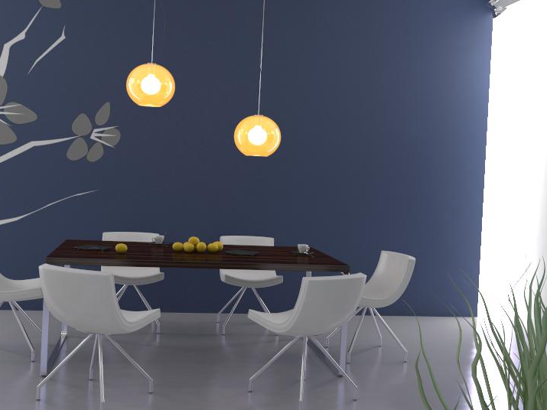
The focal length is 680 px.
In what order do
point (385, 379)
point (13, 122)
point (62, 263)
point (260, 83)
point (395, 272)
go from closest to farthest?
point (62, 263)
point (385, 379)
point (395, 272)
point (13, 122)
point (260, 83)

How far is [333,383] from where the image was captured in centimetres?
463

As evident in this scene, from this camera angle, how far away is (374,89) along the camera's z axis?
6884mm

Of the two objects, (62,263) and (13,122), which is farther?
(13,122)

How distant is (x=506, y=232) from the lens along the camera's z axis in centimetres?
726

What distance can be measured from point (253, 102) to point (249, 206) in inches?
40.8

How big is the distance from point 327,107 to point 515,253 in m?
2.47

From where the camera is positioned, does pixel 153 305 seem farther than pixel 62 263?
Yes

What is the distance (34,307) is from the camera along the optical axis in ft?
21.0

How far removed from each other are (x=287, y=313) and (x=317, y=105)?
112 inches

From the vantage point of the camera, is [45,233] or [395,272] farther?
[45,233]

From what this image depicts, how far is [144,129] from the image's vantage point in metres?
6.49

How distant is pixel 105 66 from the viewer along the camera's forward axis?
6388mm

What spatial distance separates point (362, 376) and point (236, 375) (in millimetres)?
894

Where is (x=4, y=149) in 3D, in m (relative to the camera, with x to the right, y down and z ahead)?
(-2.51, -0.52, 6.26)

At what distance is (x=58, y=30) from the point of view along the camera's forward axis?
20.6 feet

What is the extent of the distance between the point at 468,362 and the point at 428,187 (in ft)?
7.14

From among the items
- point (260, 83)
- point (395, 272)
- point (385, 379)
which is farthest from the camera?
point (260, 83)

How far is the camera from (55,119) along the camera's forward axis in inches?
249

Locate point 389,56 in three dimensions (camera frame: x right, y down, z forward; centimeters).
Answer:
(118, -152, 689)

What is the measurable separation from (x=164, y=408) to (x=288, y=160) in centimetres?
331

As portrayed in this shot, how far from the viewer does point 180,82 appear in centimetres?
652

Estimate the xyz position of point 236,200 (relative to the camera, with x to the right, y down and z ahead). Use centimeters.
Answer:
(-36, -5, 669)
